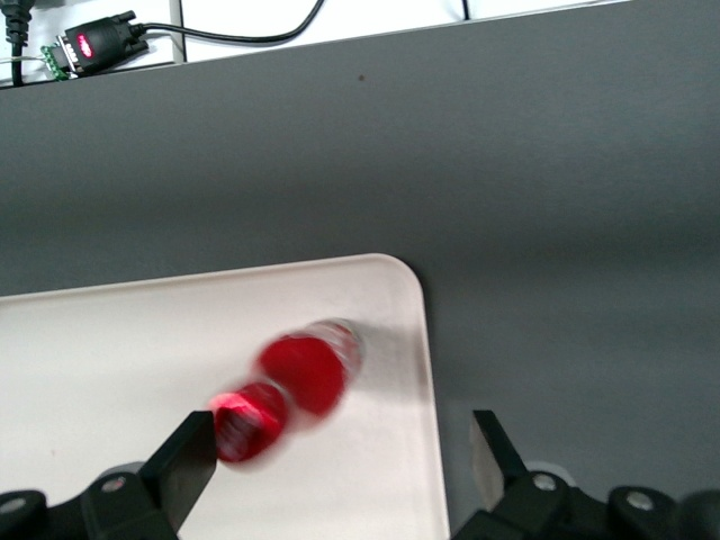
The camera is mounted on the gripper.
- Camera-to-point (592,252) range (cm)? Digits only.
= 32.2
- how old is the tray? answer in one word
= unknown
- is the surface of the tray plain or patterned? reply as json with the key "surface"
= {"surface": "plain"}
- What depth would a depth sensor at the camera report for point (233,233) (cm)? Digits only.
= 33.8
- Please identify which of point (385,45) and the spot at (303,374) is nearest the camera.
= spot at (303,374)
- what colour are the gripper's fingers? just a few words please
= mostly black
